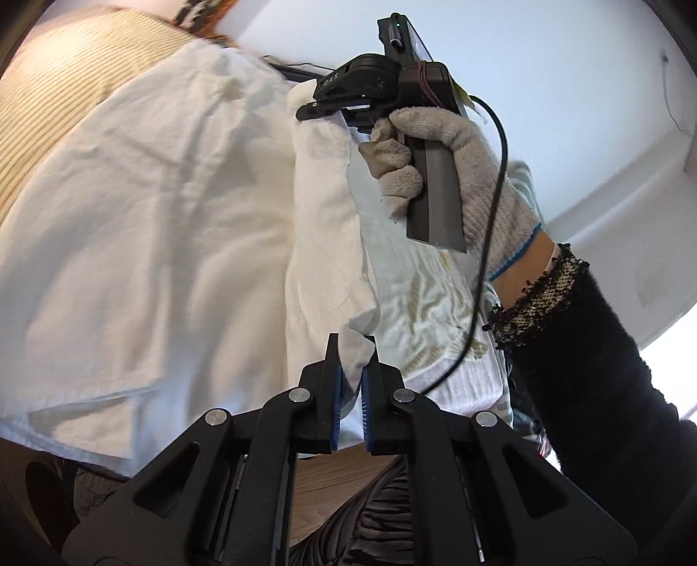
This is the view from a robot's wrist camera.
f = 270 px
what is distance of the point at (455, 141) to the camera 12.6cm
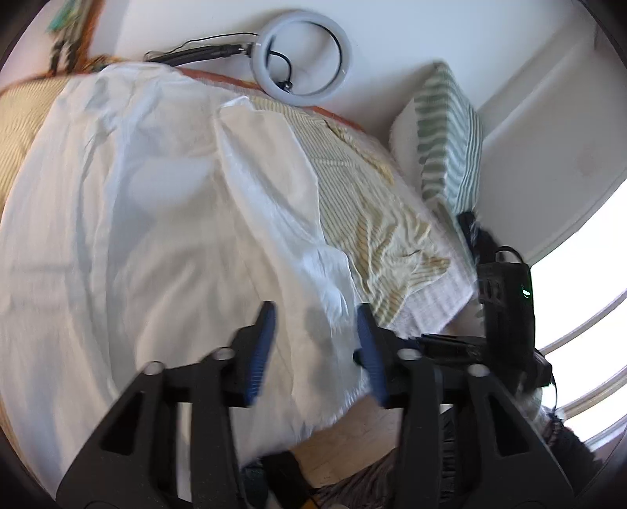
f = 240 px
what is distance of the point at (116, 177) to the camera 17.4cm
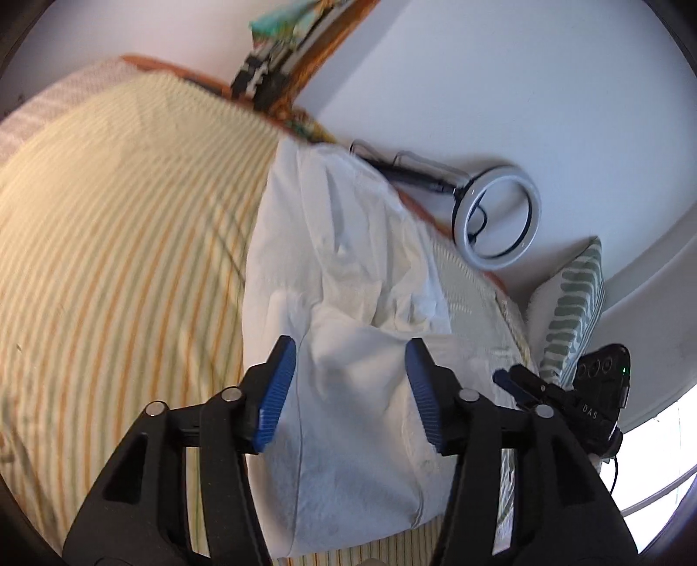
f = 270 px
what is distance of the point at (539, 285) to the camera 83.1cm
